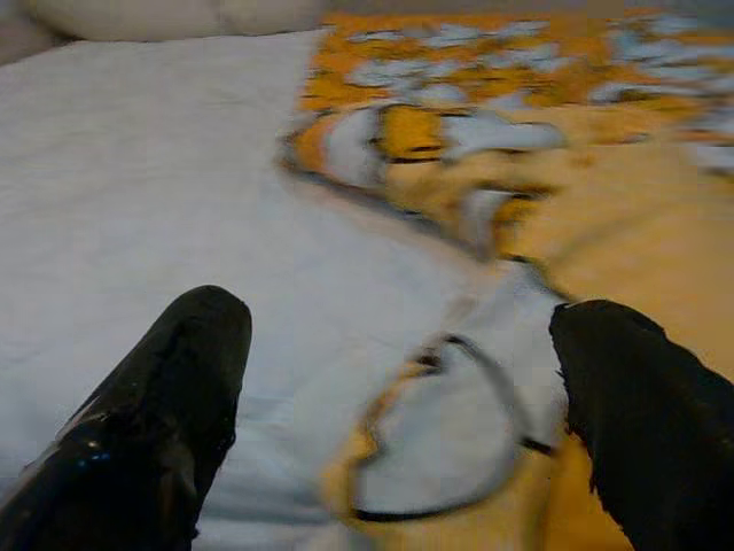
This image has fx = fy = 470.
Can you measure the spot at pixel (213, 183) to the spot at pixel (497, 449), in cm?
41.0cm
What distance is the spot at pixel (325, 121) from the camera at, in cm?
48.1cm
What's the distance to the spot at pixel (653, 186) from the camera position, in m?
0.344m
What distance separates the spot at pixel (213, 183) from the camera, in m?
0.525m
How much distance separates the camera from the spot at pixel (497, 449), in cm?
27.0cm
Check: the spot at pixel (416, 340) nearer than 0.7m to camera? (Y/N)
Y
